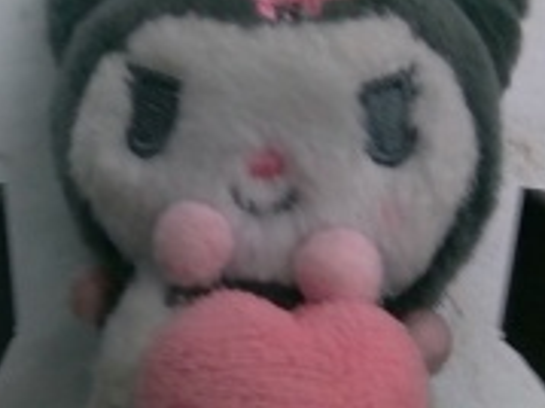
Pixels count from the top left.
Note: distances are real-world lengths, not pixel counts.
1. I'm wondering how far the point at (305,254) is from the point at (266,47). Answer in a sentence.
The Euclidean distance from the point at (266,47) to the point at (305,254) measures 2.5 centimeters.
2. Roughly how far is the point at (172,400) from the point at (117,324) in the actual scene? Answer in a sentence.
From the point at (172,400) to the point at (117,324) it is 0.9 centimeters.
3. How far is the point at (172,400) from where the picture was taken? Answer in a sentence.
The point at (172,400) sits 6.4 centimeters from the camera.
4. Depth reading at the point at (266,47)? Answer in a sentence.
The point at (266,47) appears at a camera distance of 8.0 centimeters.
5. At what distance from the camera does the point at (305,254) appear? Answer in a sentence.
Looking through the camera, the point at (305,254) is about 7.5 centimeters away.
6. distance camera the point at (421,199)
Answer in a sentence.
Relative to the camera, the point at (421,199) sits at a depth of 8.1 centimeters.
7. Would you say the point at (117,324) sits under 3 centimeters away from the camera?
no
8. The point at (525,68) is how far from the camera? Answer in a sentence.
From the viewpoint of this photo, the point at (525,68) is 16.6 centimeters away.
